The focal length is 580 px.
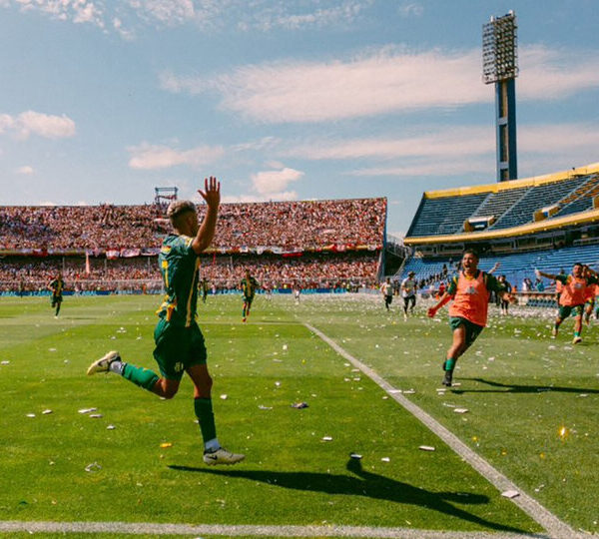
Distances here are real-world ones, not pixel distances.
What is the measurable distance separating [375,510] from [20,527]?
2264 millimetres

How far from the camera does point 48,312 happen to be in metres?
29.3

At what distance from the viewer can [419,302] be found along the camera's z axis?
135ft

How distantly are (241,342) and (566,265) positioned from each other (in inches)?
1466

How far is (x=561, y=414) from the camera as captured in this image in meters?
6.73

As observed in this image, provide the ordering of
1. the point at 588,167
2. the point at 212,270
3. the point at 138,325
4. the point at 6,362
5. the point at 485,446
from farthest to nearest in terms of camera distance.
the point at 212,270
the point at 588,167
the point at 138,325
the point at 6,362
the point at 485,446

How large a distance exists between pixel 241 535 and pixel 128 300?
46.1 m

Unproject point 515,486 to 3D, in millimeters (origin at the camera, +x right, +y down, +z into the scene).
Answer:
(1616, 1623, 4371)

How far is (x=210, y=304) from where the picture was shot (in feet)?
128

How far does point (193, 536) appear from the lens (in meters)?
3.52

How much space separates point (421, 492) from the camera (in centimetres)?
425

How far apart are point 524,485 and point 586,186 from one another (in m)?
54.4

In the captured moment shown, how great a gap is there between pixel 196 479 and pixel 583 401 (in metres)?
5.24

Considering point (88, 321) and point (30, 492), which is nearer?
point (30, 492)

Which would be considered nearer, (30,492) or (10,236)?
(30,492)

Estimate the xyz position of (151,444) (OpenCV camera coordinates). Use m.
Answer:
(-1.39, 1.64, 5.48)

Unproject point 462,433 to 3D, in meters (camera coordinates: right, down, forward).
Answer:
(1.64, 1.65, 5.89)

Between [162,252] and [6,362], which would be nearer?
[162,252]

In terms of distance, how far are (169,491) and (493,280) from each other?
6259mm

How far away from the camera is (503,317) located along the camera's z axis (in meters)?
24.3

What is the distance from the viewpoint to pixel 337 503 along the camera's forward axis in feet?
13.4

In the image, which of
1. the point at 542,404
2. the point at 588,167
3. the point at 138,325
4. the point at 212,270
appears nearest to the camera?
the point at 542,404

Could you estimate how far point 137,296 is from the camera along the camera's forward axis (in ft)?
194
